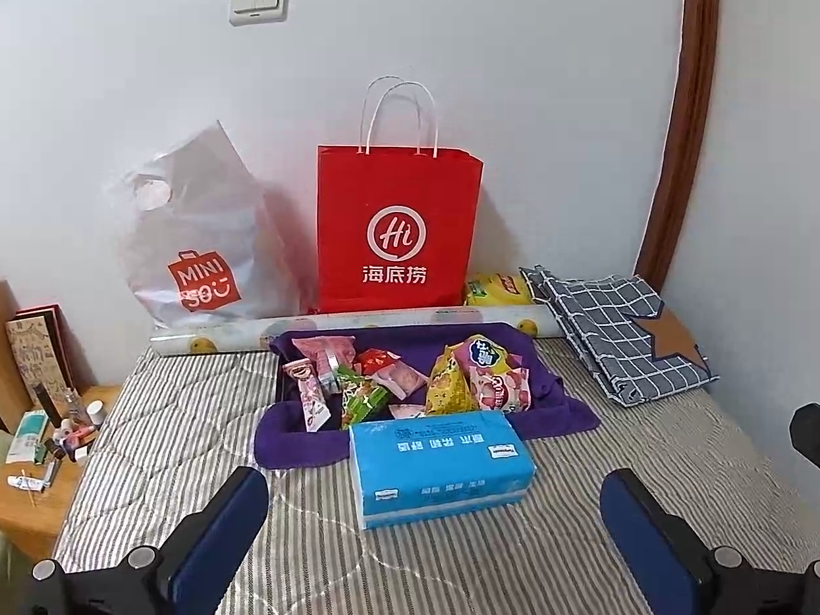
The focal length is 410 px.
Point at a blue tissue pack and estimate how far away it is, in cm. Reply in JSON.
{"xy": [442, 469], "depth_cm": 33.1}
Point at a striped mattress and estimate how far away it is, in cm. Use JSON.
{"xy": [442, 610], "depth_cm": 27.4}
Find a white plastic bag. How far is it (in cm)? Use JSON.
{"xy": [205, 241], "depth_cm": 44.9}
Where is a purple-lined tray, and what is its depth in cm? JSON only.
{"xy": [296, 446], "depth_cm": 37.2}
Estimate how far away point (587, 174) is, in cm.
67.8
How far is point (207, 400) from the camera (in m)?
0.448
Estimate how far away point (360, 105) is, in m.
0.528
